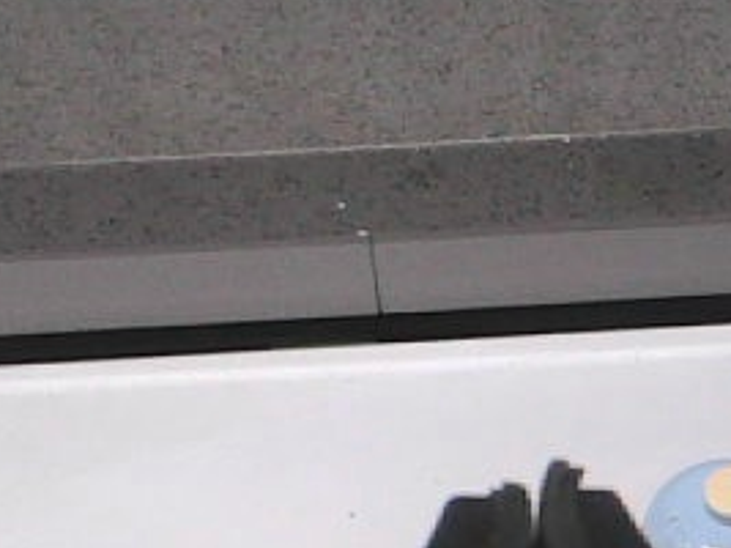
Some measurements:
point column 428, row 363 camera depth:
0.548 meters
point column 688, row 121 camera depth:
0.488 meters
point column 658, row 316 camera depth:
0.553 meters
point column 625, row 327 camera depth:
0.555 meters
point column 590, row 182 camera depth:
0.502 meters
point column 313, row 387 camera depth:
0.545 meters
